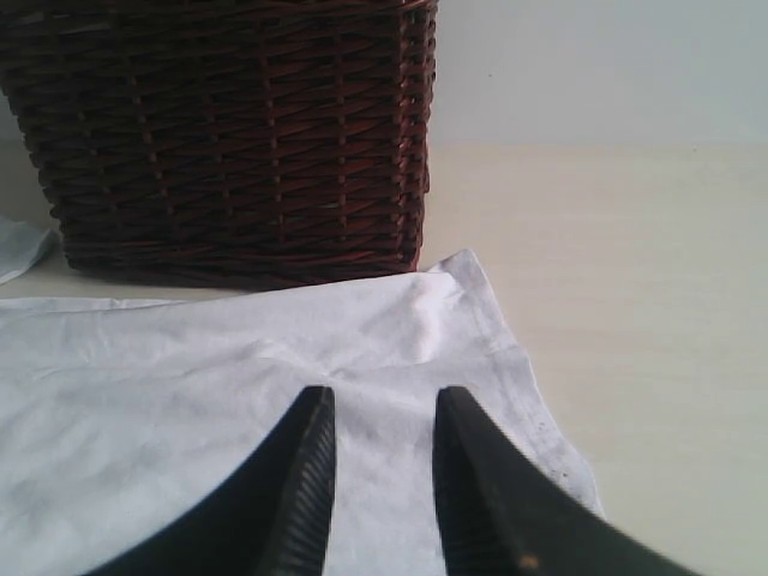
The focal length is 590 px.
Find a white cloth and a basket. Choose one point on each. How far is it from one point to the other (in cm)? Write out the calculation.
White cloth: pixel (132, 408), depth ≈ 35.2 cm
Basket: pixel (220, 143), depth ≈ 38.7 cm
Offset in the image plane ≈ 16.9 cm
Depth offset = 38.7 - 35.2 = 3.5 cm
Total distance = √(offset in the image plane² + depth offset²) = √(16.9² + 3.5²) = 17.3 cm
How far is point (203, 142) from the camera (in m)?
0.387
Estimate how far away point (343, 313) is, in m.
0.420
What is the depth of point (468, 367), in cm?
37.9
